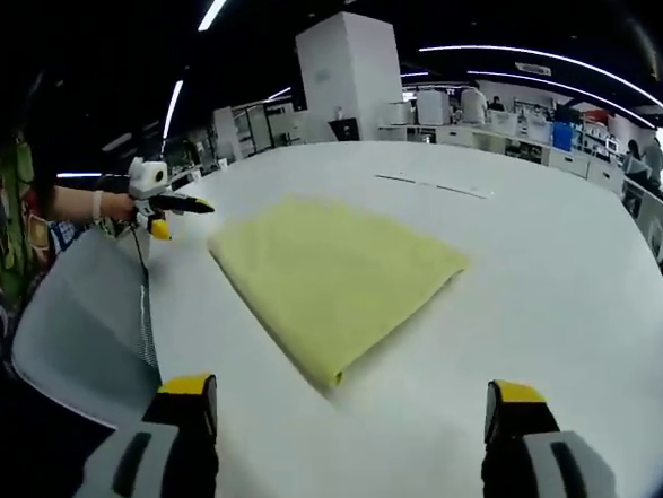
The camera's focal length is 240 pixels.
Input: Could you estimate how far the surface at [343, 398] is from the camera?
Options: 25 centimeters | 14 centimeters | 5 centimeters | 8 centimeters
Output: 14 centimeters
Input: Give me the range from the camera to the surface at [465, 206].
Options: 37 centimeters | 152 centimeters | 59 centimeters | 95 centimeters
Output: 37 centimeters
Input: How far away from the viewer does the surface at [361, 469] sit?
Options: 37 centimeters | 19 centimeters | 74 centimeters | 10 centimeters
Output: 10 centimeters
